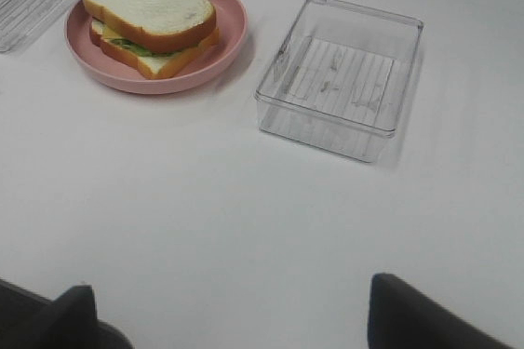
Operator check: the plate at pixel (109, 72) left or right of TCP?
Left, that's it.
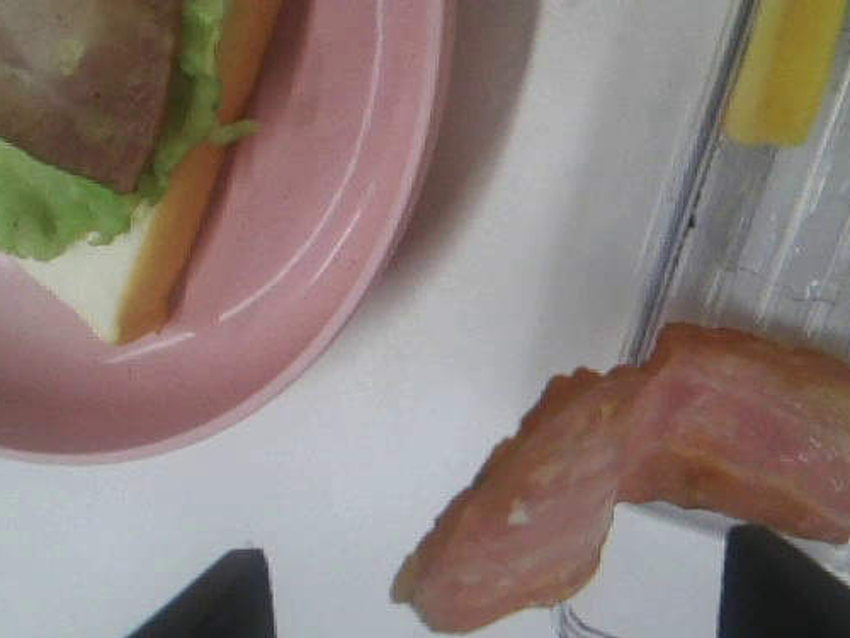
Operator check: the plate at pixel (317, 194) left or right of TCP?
Left, that's it.
